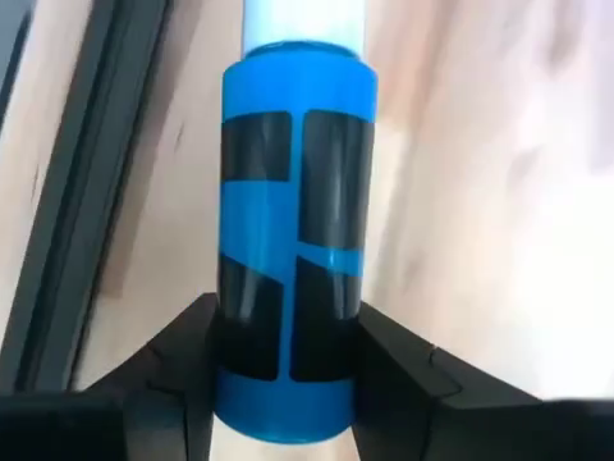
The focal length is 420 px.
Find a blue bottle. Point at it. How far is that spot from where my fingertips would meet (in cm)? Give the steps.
Where the fingertips would meet: pixel (286, 306), depth ≈ 11.0 cm
Blue bottle: pixel (301, 82), depth ≈ 7.9 cm
Ahead = object depth - fingertip depth = 7.9 - 11.0 = -3.1 cm
Right of the fingertips ≈ 0.0 cm
Down from the fingertips ≈ -4.8 cm
Distance = √(ahead² + right² + down²) = √((-3.1)² + 0.0² + (-4.8)²) = 5.7 cm
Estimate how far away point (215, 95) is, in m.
0.144
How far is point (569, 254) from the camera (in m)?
0.154
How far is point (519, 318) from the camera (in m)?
0.152
